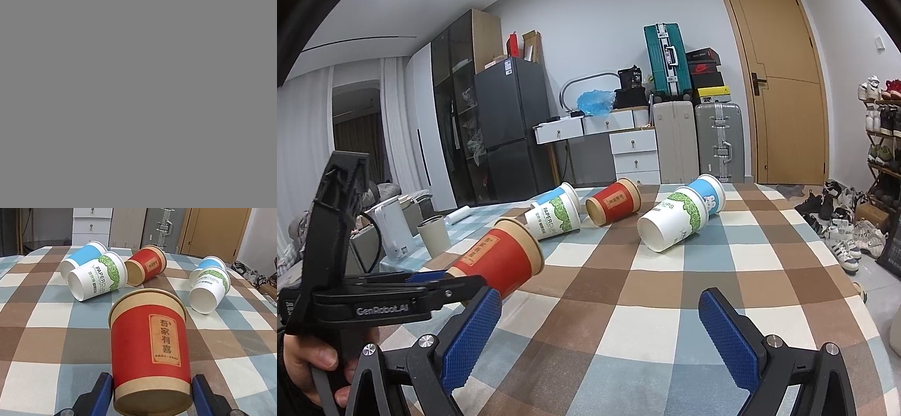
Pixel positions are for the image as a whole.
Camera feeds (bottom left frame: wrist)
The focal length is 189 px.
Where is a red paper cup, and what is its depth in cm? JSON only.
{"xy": [149, 347], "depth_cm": 11.9}
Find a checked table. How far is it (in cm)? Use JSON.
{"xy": [3, 351], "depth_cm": 18.6}
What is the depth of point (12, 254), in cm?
146.9
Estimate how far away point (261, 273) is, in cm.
208.3
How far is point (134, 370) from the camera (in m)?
0.111
